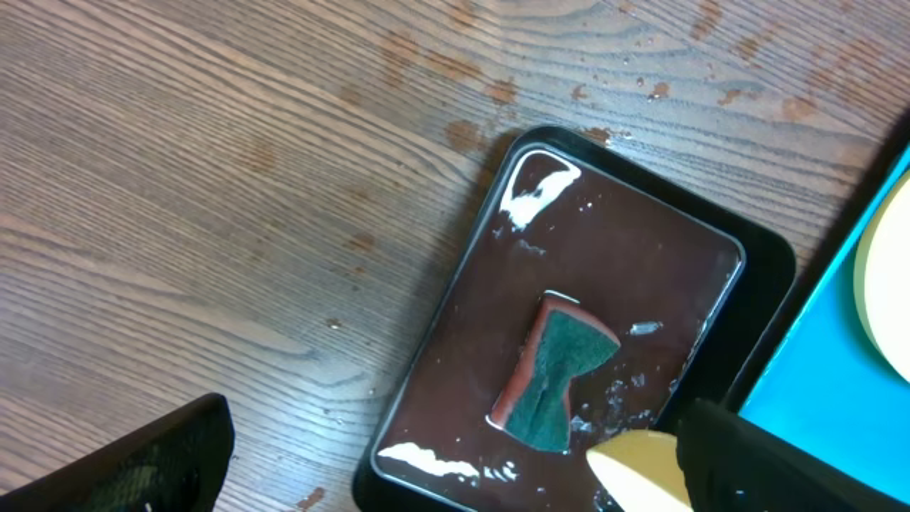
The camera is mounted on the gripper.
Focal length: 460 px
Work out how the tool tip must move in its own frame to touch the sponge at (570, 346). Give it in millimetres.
right 72mm, down 106mm, forward 165mm
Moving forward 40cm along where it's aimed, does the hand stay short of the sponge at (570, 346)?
no
